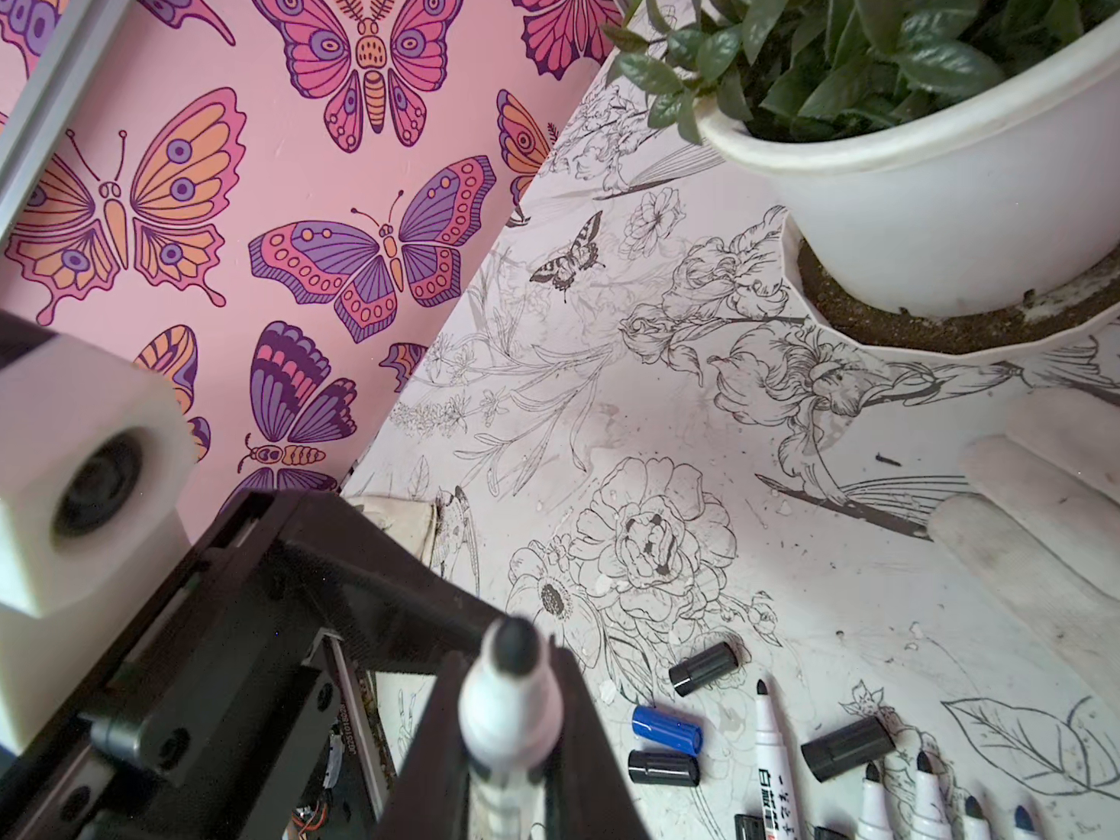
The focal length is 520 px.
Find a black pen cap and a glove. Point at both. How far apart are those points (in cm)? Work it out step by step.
Black pen cap: at (856, 744), depth ~ 21.6 cm
Glove: at (1105, 534), depth ~ 19.0 cm
Offset across the image ~ 11.6 cm
Depth offset = 21.6 - 19.0 = 2.6 cm
Total distance = sqrt(offset across the image**2 + depth offset**2) = sqrt(11.6**2 + 2.6**2) = 11.9 cm
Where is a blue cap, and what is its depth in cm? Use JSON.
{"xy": [663, 728], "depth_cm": 26.9}
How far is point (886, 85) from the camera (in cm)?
17.0
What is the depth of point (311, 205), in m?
0.56
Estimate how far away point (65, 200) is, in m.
0.47
